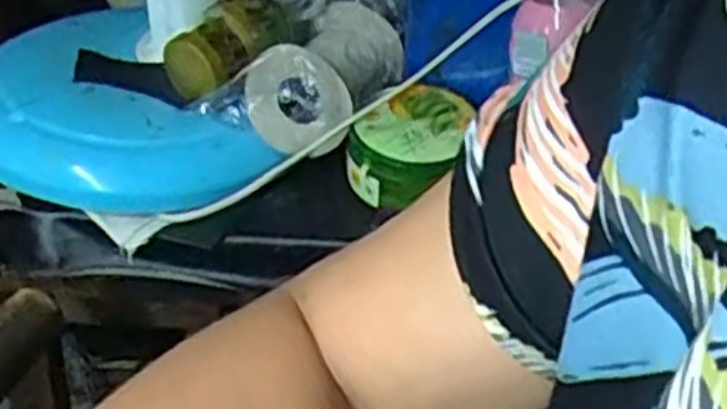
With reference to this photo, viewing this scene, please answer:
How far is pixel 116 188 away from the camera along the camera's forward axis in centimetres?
65.9

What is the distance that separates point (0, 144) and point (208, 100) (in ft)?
0.518

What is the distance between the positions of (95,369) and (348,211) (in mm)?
518

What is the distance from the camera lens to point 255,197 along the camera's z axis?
2.196ft

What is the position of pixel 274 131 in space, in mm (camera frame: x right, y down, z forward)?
(-67, -55, 674)

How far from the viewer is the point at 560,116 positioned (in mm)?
259

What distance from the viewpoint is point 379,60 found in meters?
0.717

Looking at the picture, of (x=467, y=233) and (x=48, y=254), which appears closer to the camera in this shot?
(x=467, y=233)

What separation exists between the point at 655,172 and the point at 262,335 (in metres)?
0.169

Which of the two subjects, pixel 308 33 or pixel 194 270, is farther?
pixel 308 33

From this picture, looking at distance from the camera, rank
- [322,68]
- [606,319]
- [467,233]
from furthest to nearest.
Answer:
[322,68]
[467,233]
[606,319]

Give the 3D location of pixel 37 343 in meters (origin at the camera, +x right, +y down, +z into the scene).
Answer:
(-0.144, 0.061, 0.395)

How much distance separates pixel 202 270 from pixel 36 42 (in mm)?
283

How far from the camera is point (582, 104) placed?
0.252 meters

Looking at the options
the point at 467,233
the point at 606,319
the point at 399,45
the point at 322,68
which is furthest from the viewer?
the point at 399,45

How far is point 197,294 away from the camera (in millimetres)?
697

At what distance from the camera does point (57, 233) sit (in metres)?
0.674

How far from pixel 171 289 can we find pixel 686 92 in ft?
1.737

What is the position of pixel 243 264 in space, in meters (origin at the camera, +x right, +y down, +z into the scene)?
(-0.090, 0.045, 0.671)

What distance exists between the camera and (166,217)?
663 mm

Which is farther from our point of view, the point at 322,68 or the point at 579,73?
the point at 322,68

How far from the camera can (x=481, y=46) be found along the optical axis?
700mm

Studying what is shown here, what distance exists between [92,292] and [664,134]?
55.9cm
